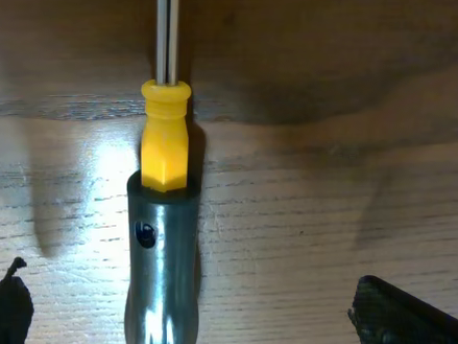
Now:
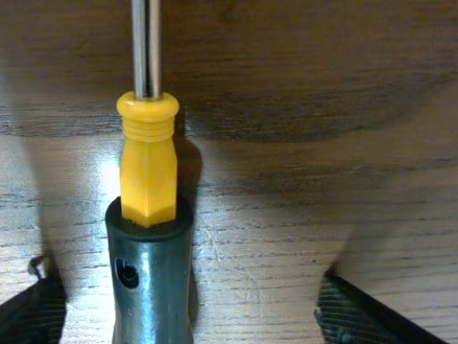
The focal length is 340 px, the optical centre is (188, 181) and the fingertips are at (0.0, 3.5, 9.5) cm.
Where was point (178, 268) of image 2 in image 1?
[188, 230]
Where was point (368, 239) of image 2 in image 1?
[347, 212]
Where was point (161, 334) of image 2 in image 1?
[172, 292]
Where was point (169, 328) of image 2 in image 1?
[179, 288]
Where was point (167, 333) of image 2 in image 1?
[177, 291]
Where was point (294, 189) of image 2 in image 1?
[285, 166]
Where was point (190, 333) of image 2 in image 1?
[195, 301]
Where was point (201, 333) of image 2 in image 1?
[203, 304]
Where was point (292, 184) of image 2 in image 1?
[283, 162]
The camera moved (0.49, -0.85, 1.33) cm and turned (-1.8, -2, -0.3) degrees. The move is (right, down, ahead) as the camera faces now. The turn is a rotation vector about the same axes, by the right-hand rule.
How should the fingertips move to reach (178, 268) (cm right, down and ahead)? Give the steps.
Match in image 1: (188, 230)
Lens distortion: small
With the camera's turn undone = (188, 230) rotated by (1.8, 2, 0.3) degrees = (200, 219)
Disparity in y = 219 − 268 = -49 px
Pixels from centre = 219 − 181 = 38 px
Depth = (focal length × move down − pixels from centre × move ahead) / disparity = (340 × (-0.85) − 38 × 1.33) / (-49) = (-289 − 50.54) / (-49) = -339.54 / (-49) = 6.9 cm
Right of the camera = (x − centre x) × depth / focal length = (178 − 188) × 6.9 / 340 = -0.2 cm
Down from the camera = (y − centre y) × depth / focal length = (268 − 181) × 6.9 / 340 = 1.8 cm
Offset = (right, down, depth) − fingertips = (-0.2, 1.8, 6.9) − (0.0, 3.5, 9.5) = (-0.2, -1.7, -2.6) cm
Is that point where the fingertips would close? no
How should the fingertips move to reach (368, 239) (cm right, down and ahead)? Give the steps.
Match in image 1: (347, 212)
Lens distortion: small
With the camera's turn undone = (347, 212) rotated by (1.8, 2, 0.3) degrees = (361, 203)
Disparity in y = 203 − 239 = -36 px
Pixels from centre = 203 − 181 = 22 px
Depth = (focal length × move down − pixels from centre × move ahead) / disparity = (340 × (-0.85) − 22 × 1.33) / (-36) = (-289 − 29.26) / (-36) = -318.26 / (-36) = 8.8 cm
Right of the camera = (x − centre x) × depth / focal length = (368 − 188) × 8.8 / 340 = 4.7 cm
Down from the camera = (y − centre y) × depth / focal length = (239 − 181) × 8.8 / 340 = 1.5 cm
Offset = (right, down, depth) − fingertips = (4.7, 1.5, 8.8) − (0.0, 3.5, 9.5) = (4.7, -2.0, -0.7) cm
Is that point where the fingertips would close? no
